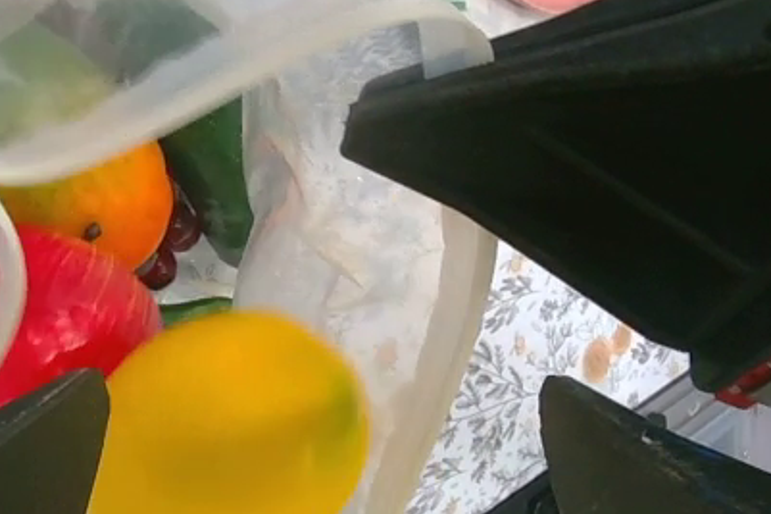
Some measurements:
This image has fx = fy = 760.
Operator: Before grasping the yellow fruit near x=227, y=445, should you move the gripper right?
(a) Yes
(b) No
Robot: (b) No
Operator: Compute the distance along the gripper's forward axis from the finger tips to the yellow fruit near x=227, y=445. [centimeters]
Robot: 0.5 cm.
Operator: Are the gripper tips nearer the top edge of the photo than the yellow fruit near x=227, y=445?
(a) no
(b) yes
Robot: (b) yes
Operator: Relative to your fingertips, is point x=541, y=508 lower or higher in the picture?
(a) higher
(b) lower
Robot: (b) lower
